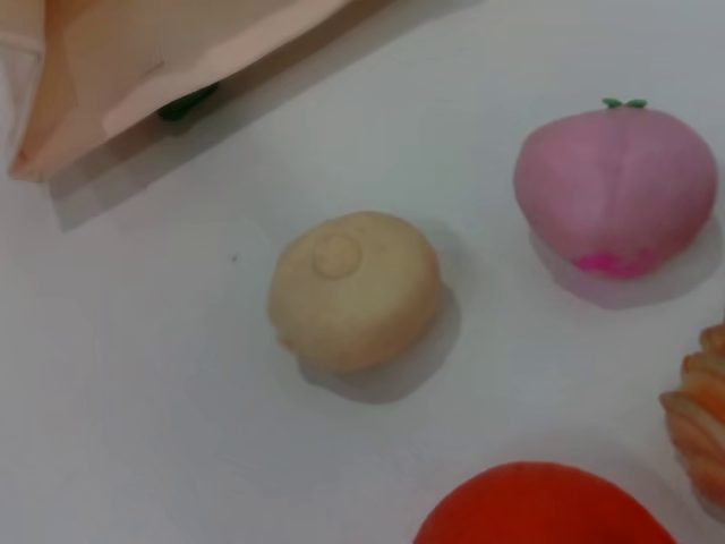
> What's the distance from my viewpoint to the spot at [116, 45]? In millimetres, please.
Roughly 351 mm.
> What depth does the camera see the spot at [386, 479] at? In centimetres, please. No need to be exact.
It's about 24 cm away.
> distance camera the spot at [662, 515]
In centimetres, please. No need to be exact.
21 cm.
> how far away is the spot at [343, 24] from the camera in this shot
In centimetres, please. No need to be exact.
Looks like 38 cm.
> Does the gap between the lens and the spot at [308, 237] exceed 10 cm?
Yep
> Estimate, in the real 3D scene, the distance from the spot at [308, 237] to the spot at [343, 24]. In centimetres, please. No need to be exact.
About 18 cm apart.
